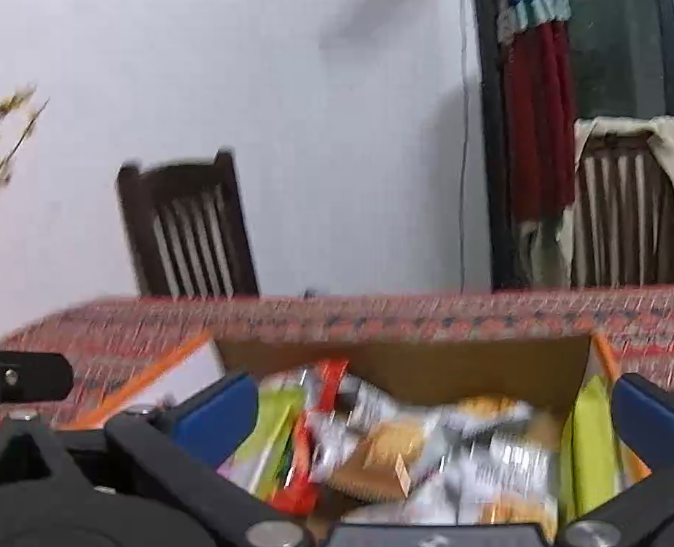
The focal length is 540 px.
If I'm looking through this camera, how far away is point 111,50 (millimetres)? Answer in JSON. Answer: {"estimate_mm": 954}
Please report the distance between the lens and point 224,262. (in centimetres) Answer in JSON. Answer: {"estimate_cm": 130.5}
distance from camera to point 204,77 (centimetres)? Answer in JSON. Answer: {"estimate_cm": 127.1}
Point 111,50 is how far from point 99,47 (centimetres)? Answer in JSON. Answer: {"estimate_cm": 3.7}
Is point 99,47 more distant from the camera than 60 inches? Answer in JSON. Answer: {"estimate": false}
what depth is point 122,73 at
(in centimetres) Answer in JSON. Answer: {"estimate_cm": 99.5}
